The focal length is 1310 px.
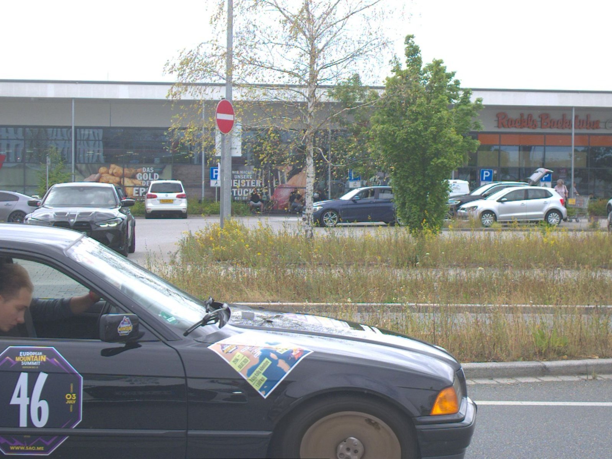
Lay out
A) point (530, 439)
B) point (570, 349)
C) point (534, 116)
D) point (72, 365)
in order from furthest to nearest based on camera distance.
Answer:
point (534, 116), point (570, 349), point (530, 439), point (72, 365)

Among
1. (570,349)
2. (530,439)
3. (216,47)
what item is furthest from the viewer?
(216,47)

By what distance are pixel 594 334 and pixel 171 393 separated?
588 centimetres

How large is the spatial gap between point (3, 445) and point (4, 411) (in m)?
0.15

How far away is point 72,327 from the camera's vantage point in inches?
225

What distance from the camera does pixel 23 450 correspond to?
559 centimetres

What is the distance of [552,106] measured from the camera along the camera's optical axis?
6852 cm

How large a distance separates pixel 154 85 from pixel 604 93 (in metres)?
23.0

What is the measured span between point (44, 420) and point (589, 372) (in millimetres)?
5599

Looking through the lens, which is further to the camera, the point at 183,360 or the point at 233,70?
the point at 233,70

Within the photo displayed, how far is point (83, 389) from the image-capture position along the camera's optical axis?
559 centimetres

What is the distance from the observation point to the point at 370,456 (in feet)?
19.2

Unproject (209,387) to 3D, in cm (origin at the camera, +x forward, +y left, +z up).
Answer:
(571, 42, -68)

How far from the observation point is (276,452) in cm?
577

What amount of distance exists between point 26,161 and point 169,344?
63.7 m

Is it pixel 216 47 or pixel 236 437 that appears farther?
pixel 216 47

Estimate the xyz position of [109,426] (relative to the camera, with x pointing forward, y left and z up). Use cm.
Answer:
(563, 84, -84)

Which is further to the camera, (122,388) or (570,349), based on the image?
(570,349)

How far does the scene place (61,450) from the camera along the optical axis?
18.4ft

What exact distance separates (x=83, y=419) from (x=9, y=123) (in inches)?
2523

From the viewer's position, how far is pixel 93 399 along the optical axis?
561cm

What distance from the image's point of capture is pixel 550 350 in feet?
34.1

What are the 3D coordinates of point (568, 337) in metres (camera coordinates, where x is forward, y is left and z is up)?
(10.68, -2.13, -0.88)
